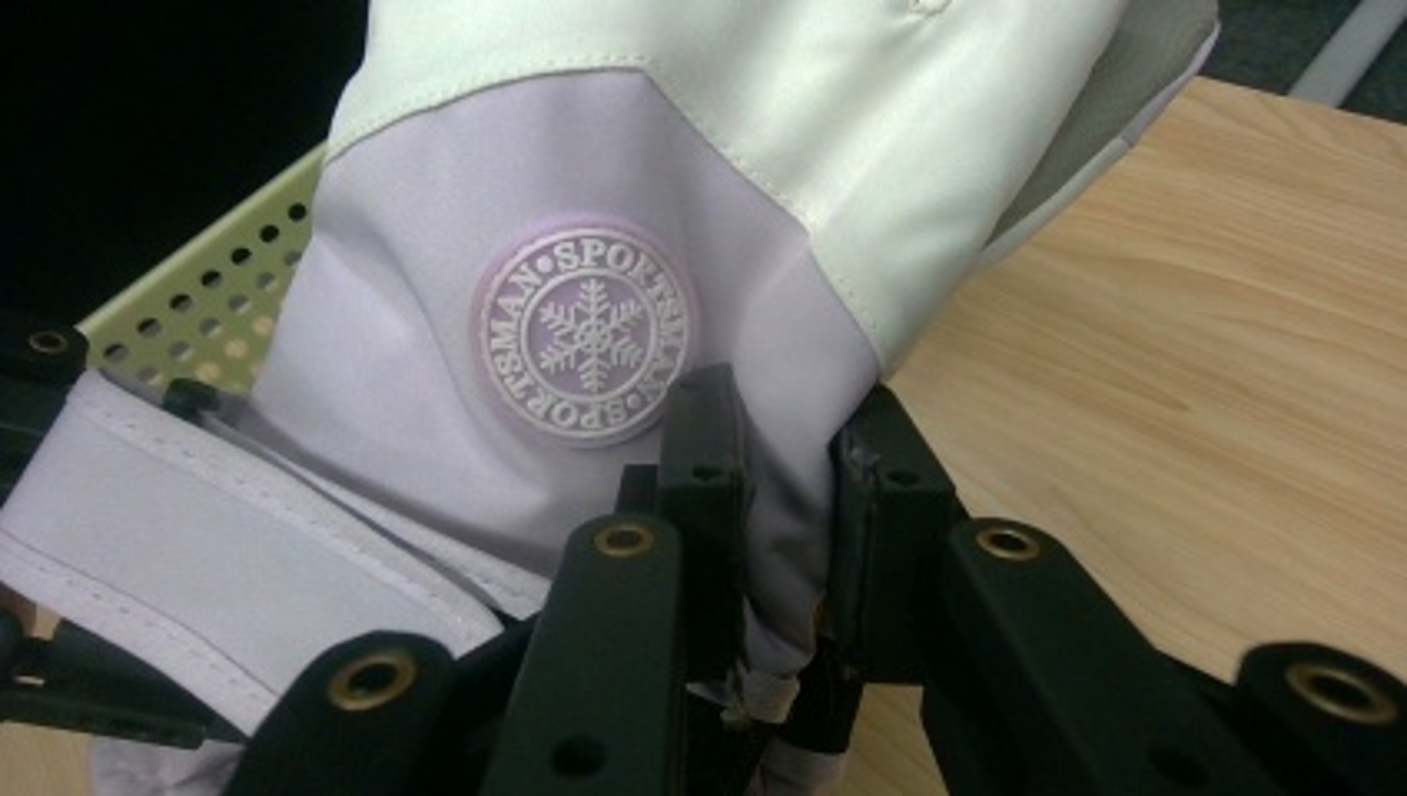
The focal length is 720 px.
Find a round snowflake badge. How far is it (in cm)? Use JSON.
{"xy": [585, 336], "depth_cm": 8.8}
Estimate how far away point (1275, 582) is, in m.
0.233
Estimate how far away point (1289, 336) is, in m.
0.278
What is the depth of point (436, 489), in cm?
9.0
